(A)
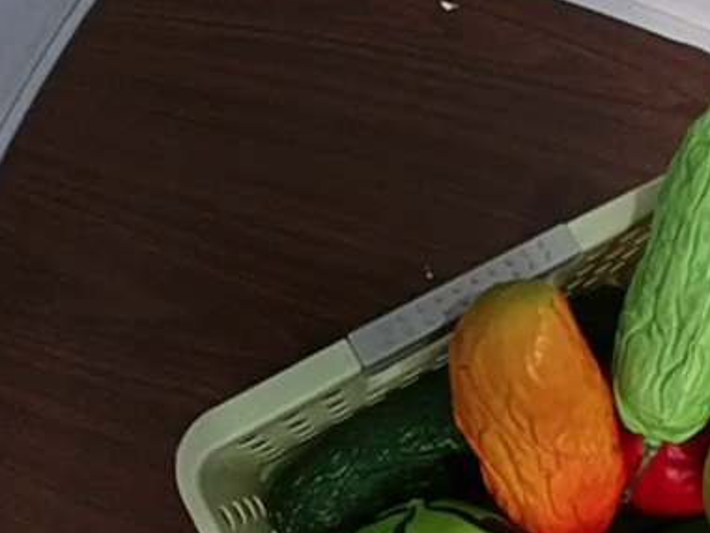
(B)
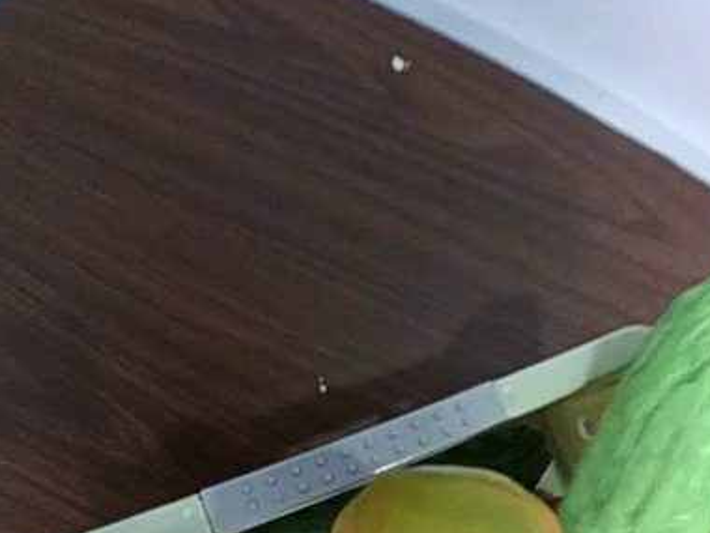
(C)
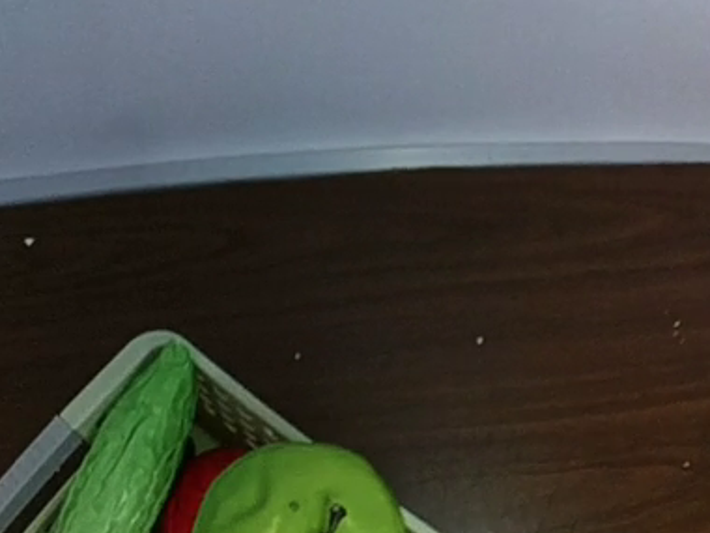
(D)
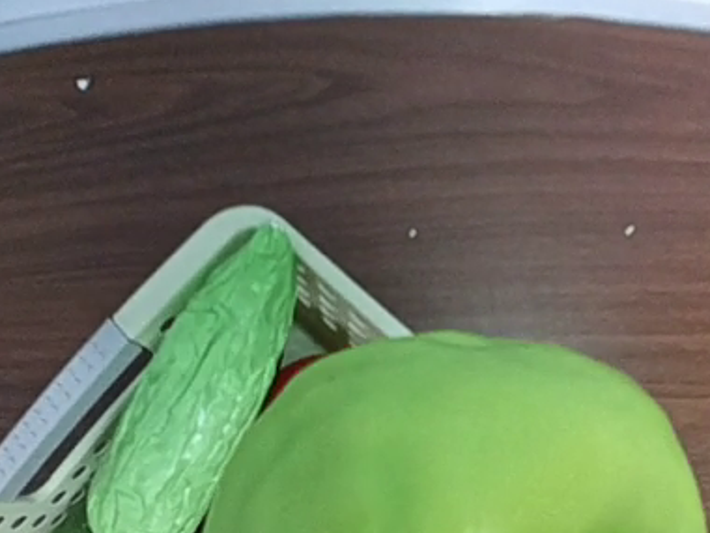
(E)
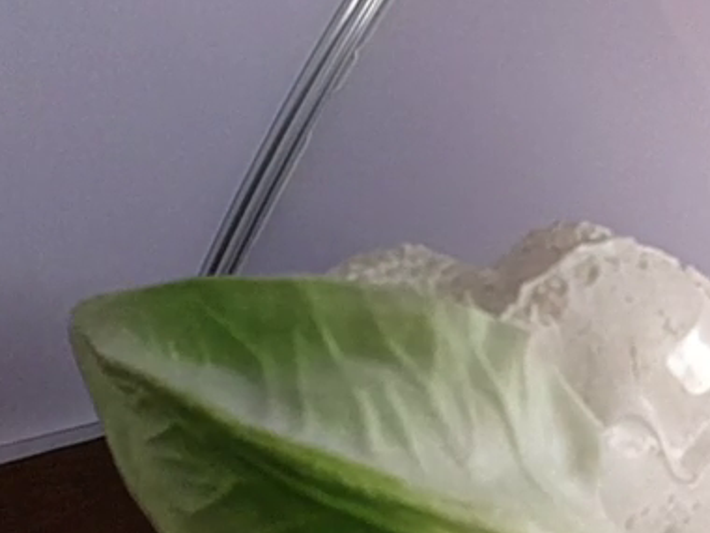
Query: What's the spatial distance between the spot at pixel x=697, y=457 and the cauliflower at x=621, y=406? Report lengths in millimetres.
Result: 20 millimetres
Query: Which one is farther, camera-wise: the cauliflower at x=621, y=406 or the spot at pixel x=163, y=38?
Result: The spot at pixel x=163, y=38
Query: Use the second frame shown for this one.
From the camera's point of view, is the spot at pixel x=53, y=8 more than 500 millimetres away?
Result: No
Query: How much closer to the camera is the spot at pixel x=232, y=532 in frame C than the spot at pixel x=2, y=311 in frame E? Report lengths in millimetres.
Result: 309 millimetres
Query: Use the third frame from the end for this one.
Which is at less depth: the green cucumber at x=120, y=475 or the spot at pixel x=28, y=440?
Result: The green cucumber at x=120, y=475
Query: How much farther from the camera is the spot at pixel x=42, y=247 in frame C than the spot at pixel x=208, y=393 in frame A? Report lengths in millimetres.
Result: 132 millimetres
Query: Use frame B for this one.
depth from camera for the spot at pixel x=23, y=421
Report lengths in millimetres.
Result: 209 millimetres
